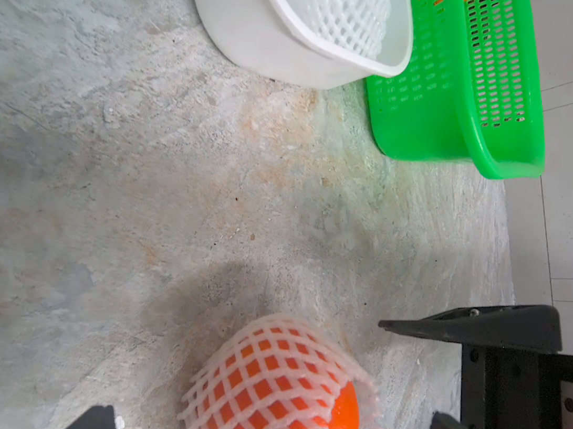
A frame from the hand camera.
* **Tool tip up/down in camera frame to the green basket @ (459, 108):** Up.
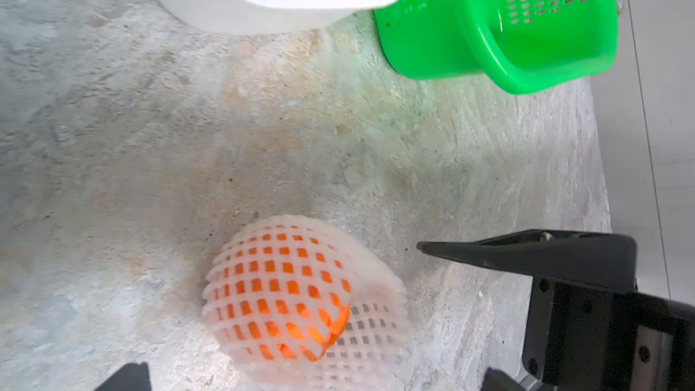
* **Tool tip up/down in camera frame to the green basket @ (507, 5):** Up.
